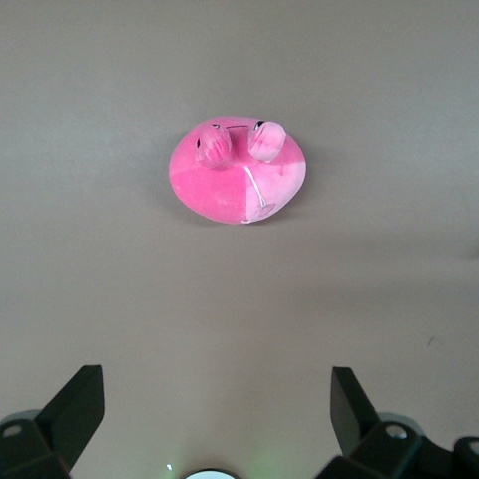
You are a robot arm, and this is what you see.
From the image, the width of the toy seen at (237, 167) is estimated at 0.185 m.
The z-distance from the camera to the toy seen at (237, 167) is 0.474 m.
